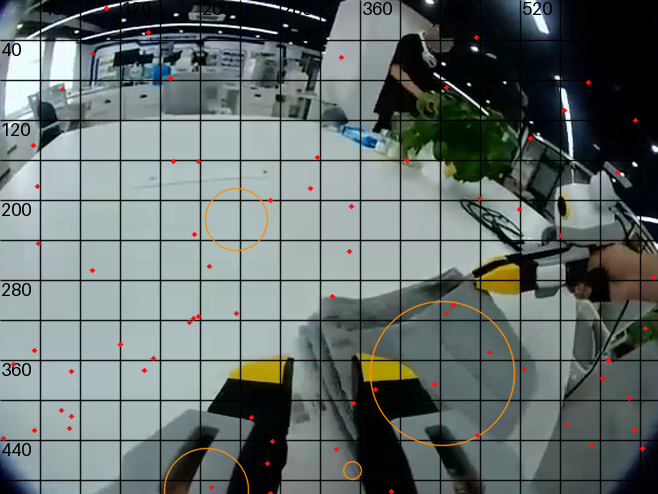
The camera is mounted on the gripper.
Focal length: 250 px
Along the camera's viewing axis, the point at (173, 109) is 1.57 meters out.
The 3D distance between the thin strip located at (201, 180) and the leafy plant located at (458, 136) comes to 0.62 meters.
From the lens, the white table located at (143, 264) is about 0.20 meters away.
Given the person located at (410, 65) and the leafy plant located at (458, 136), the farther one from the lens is the person.
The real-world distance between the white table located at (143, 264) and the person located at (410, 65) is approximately 1.75 meters.
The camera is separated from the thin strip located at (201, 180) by 0.35 meters.
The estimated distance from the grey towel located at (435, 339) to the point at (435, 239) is 0.25 meters.
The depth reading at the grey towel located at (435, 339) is 0.18 meters.
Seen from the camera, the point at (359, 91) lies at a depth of 2.71 meters.
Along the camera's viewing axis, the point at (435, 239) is 0.39 meters out.
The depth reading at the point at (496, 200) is 0.87 meters.
